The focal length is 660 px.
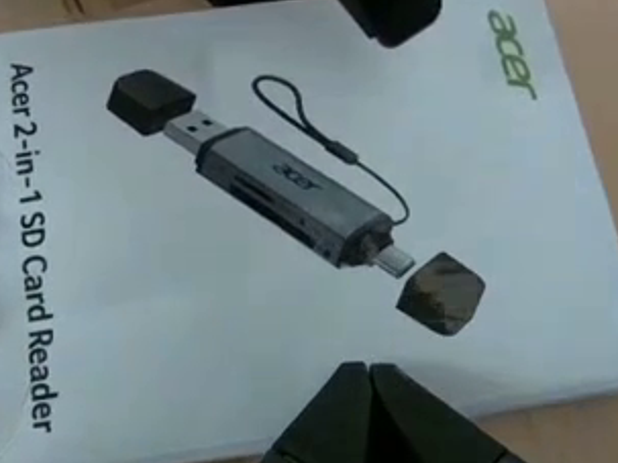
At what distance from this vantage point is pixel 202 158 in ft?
0.355

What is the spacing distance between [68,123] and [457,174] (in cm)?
6.4

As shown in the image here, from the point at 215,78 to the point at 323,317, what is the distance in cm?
4.5

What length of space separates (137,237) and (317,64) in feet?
0.136

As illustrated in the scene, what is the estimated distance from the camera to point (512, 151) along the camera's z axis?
10.7cm

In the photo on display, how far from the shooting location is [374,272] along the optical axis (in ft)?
0.333

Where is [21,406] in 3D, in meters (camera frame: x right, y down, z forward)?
(-0.041, 0.025, 0.092)

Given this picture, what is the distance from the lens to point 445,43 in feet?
0.371

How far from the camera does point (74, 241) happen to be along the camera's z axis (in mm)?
102

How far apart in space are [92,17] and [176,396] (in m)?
0.073

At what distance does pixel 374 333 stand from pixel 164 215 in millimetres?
38

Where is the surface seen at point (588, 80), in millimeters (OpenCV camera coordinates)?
(51, -28, 123)

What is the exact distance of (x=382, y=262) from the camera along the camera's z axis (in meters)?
0.102

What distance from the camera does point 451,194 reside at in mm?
105

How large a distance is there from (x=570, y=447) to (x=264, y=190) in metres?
0.062

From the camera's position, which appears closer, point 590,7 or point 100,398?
point 100,398

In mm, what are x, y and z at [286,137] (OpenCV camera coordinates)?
(-4, -15, 109)

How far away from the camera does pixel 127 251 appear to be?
0.102 meters

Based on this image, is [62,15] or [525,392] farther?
[62,15]

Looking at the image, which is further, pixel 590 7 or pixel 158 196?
pixel 590 7

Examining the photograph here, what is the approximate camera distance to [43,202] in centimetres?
10.4
